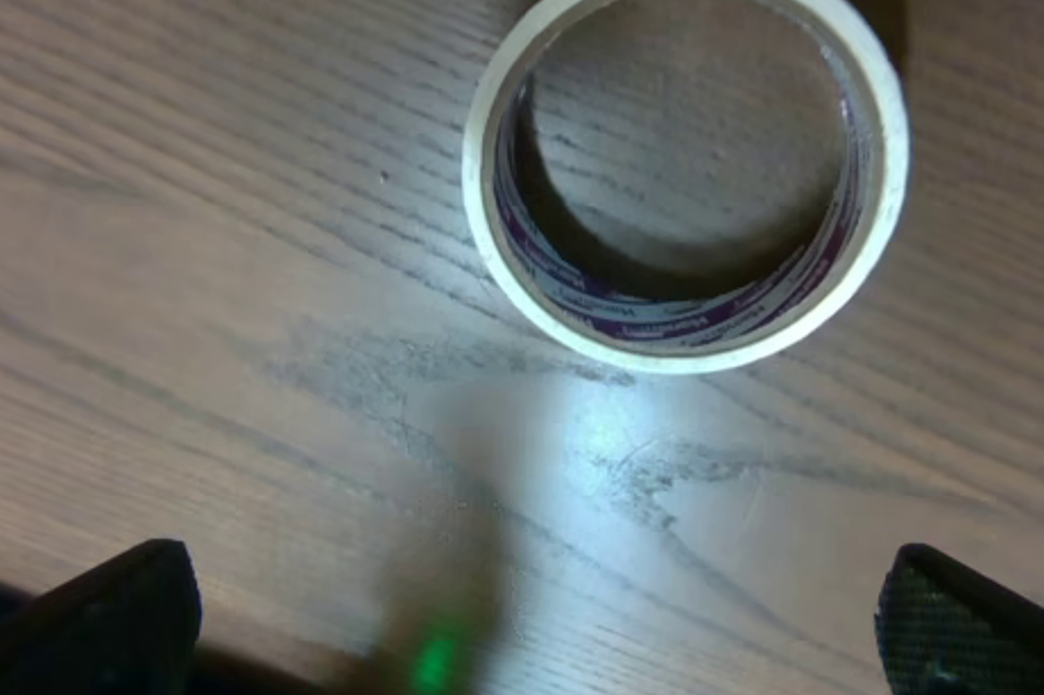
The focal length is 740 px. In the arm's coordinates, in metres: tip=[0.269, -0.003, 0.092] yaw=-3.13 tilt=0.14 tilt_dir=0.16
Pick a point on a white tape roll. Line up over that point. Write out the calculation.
White tape roll: pixel (709, 333)
Spot straight below the gripper: (581, 292)
Error right in the picture ≈ 0.030 m
Error up in the picture ≈ -0.007 m
Picture right, in the arm's axes = (cos(yaw), sin(yaw)) = (cos(-3.13), sin(-3.13)) = (-1.000, -0.012)
Picture up, in the arm's axes = (-sin(yaw), cos(yaw)) = (0.012, -1.000)
Move = error right · picture right + error up · picture up = 0.030 · (-1.000, -0.012) + (-0.007) · (0.012, -1.000) = (-0.030, 0.007) m
Goal = tip + move = (0.269, -0.003) + (-0.030, 0.007) = (0.239, 0.004) m
Length of the move = √((-0.030)² + 0.007²) = 0.031 m
Lined up already (within 0.02 m)? 0.031 ≥ 0.02, so no
